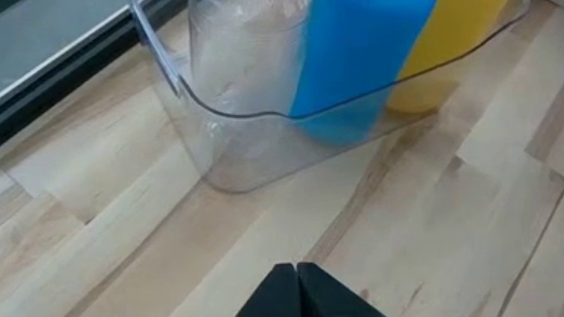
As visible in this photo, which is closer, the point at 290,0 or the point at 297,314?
the point at 297,314

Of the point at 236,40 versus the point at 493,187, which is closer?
the point at 236,40

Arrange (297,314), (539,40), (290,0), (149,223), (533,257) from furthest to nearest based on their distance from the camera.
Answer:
(539,40)
(533,257)
(149,223)
(290,0)
(297,314)

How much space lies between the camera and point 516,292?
34.0cm

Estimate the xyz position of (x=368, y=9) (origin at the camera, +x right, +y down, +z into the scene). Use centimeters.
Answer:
(4.8, -8.3, 27.9)

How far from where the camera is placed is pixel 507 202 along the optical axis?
1.250 feet

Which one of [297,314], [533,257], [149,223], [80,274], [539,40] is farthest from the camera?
[539,40]

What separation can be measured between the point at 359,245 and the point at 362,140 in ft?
0.30

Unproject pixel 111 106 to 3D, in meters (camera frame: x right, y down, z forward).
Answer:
(-0.136, -0.041, 0.377)

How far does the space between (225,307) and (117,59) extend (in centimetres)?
22.9

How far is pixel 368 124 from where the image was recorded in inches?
14.63

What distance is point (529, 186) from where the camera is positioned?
0.39 metres

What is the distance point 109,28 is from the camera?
0.40 meters

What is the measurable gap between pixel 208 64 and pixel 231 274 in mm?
138

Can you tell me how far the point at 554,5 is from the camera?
0.52 metres

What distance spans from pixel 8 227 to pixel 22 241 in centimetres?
1.5

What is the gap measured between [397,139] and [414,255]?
102mm

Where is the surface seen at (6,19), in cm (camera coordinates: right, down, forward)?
(-87.5, -44.0, 149.7)

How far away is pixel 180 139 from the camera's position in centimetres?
37.1

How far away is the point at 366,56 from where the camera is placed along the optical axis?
11.94 inches

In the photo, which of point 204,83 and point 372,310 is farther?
point 204,83

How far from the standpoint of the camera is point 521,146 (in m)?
0.41

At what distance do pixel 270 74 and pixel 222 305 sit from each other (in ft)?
0.49
